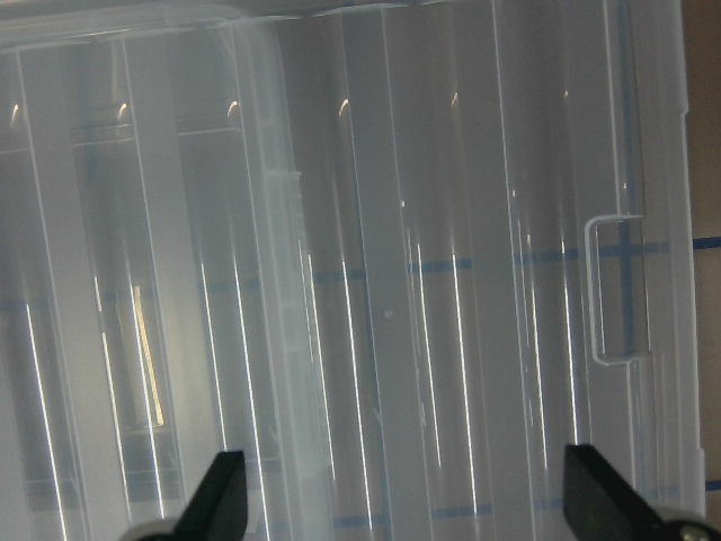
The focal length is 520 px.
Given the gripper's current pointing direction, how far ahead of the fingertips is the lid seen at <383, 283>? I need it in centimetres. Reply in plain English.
Counting only the direction the gripper points, the lid seen at <383, 283> is ahead of the jaw tips by 32.8 centimeters.
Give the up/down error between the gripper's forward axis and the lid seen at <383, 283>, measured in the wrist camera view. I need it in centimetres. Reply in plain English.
In the gripper's frame, the lid seen at <383, 283> sits relative to its pointing line, up or down, at 1.0 centimeters up.
